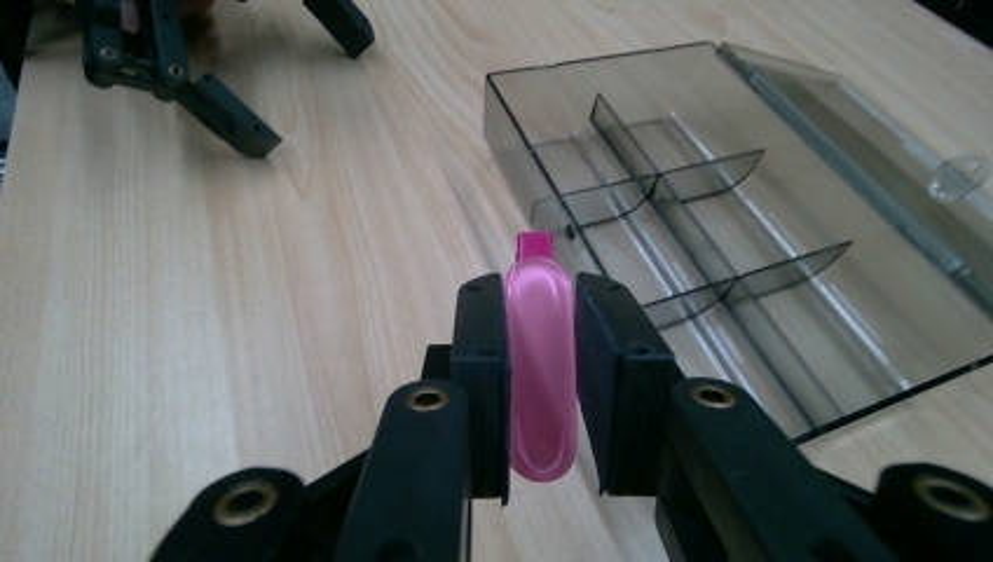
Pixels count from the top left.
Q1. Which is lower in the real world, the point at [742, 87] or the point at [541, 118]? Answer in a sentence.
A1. The one that's lower is the point at [541, 118].

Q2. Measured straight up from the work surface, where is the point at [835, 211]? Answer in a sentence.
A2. Measured up from the work surface, the point at [835, 211] is at 25 millimetres.

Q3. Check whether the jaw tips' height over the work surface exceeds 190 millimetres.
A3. No

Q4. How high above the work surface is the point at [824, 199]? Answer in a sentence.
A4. The point at [824, 199] is 25 millimetres above the work surface.

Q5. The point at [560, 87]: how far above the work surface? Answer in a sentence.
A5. Measured up from the work surface, the point at [560, 87] is at 35 millimetres.

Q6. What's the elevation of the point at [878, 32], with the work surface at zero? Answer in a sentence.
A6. The point at [878, 32] is 0 millimetres above the work surface.

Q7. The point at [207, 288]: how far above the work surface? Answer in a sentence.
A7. Relative to the work surface, the height of the point at [207, 288] is 0 millimetres.

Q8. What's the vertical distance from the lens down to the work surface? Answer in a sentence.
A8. The camera is 181 millimetres above the work surface.

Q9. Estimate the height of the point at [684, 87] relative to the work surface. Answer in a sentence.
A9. The point at [684, 87] is 23 millimetres above the work surface.

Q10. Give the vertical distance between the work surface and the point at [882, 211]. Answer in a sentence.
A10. Relative to the work surface, the height of the point at [882, 211] is 43 millimetres.

